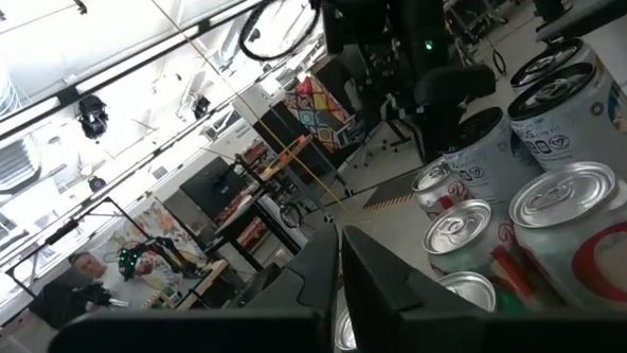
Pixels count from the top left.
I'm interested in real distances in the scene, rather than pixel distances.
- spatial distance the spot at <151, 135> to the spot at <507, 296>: 499.6cm
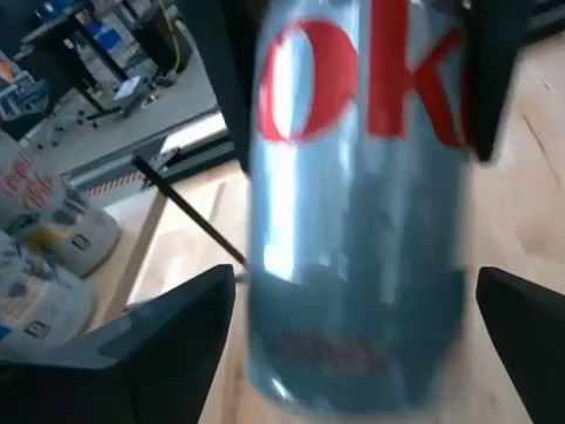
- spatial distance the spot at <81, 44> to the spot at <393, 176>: 451.2cm
